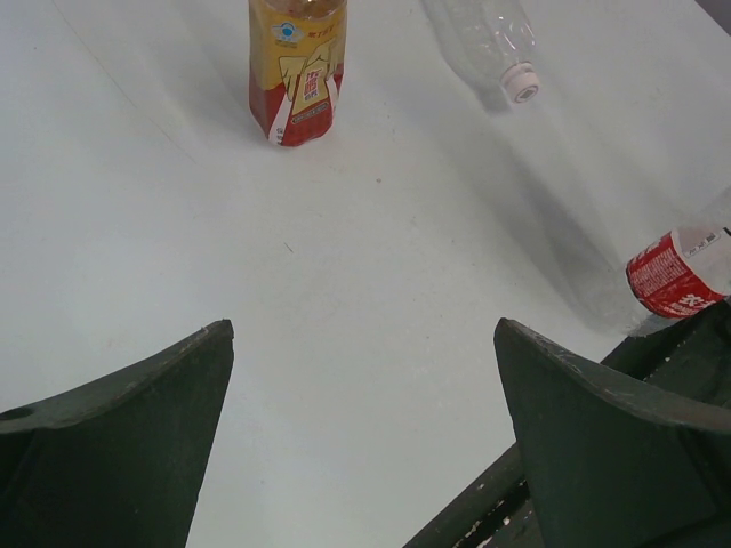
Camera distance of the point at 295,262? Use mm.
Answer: It's 367 millimeters away.
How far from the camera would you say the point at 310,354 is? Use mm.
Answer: That's 346 millimeters.
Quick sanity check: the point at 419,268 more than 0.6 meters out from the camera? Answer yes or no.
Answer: no
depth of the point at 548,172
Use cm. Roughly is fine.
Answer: I'd say 44 centimeters.
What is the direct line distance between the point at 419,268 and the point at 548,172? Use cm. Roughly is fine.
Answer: Close to 18 centimeters.
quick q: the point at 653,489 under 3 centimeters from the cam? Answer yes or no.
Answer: no
